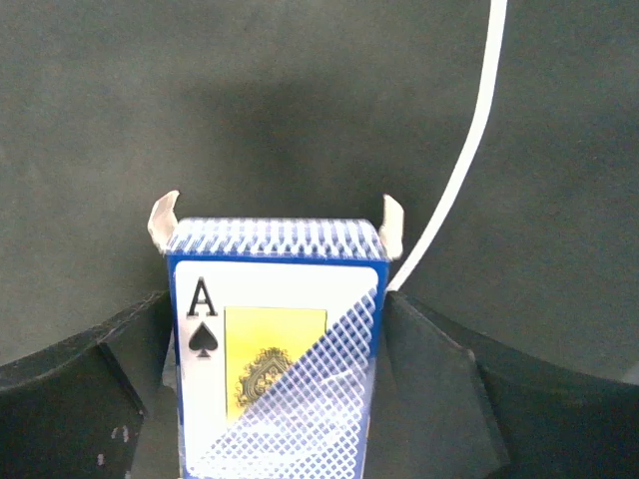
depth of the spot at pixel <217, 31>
0.124 meters
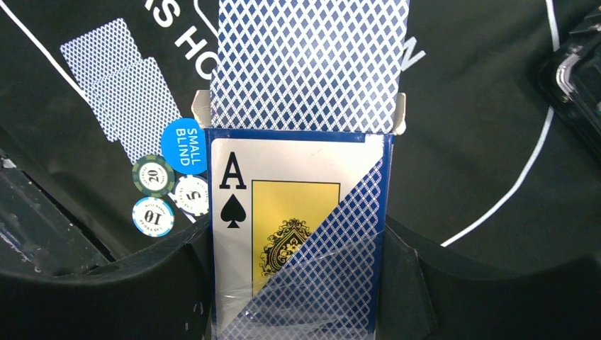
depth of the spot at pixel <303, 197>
0.109 meters
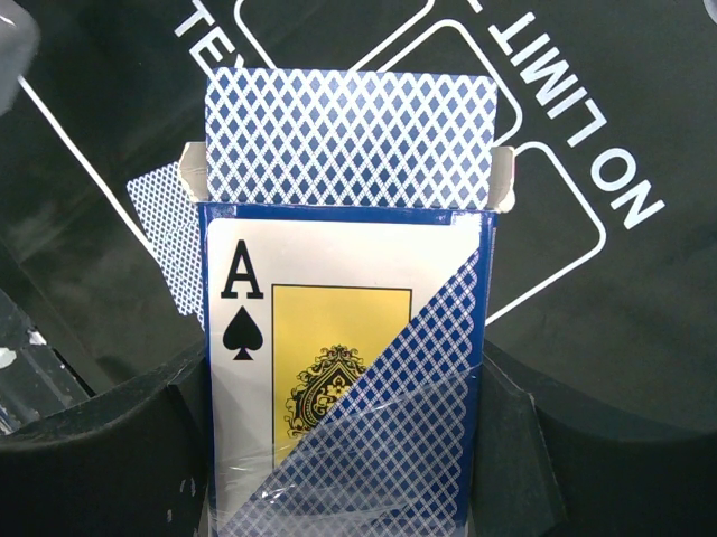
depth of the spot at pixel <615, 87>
0.252 meters
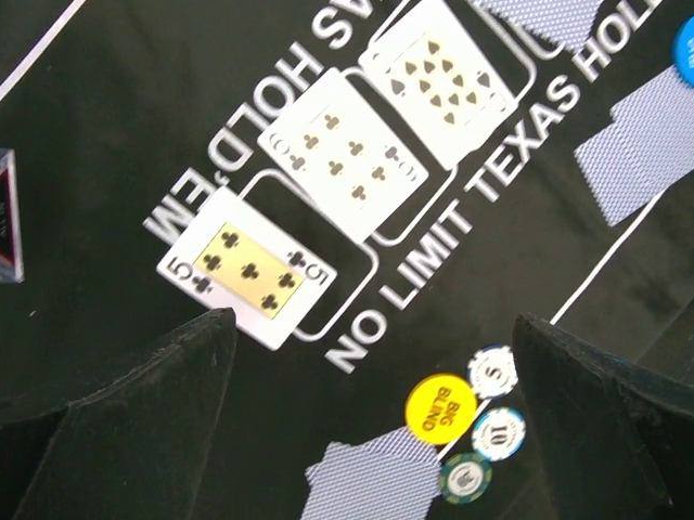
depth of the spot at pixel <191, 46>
0.265 meters
